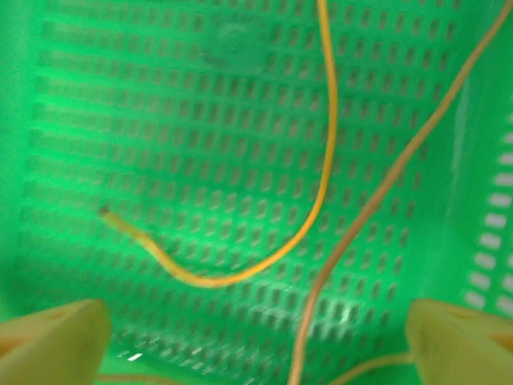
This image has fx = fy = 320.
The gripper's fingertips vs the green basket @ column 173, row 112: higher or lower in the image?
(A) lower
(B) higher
(A) lower
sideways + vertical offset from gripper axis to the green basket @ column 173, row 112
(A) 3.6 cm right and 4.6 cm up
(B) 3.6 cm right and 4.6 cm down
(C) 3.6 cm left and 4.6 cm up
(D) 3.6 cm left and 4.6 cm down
(C) 3.6 cm left and 4.6 cm up
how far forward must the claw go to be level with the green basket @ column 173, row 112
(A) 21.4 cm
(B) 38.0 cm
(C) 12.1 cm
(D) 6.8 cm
(D) 6.8 cm
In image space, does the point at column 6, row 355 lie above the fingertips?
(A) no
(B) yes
(A) no
